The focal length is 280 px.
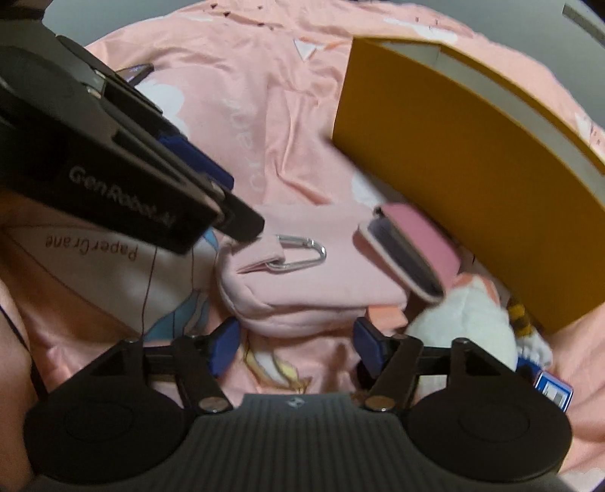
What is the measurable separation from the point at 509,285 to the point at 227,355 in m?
0.229

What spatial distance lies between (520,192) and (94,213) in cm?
23.0

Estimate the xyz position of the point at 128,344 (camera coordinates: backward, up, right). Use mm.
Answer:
(-78, -30, -57)

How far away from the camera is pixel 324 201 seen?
230 millimetres

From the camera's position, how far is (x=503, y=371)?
5.8 centimetres

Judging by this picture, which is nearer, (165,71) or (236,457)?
(236,457)

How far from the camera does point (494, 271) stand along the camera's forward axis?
0.668ft

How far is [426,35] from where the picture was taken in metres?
0.424

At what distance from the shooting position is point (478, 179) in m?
0.176

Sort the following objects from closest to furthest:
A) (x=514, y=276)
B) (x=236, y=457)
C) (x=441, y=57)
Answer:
(x=236, y=457) < (x=514, y=276) < (x=441, y=57)

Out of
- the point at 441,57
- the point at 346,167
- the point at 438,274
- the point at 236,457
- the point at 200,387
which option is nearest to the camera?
the point at 236,457

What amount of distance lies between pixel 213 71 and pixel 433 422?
279mm

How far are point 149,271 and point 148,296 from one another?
0.041 feet

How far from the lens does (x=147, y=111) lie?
11.2 centimetres

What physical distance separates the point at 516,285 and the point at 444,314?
0.110m

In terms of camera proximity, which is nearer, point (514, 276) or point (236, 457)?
point (236, 457)

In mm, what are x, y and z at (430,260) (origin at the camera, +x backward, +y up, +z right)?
(-166, -4, 83)

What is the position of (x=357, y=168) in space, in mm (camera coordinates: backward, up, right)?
(-253, 80, 54)

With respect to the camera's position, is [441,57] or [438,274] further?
[441,57]

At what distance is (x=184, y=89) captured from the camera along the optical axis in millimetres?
174

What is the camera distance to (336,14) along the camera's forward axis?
43.5cm

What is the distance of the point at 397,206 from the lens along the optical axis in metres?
0.206

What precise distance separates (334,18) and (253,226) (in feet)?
1.813
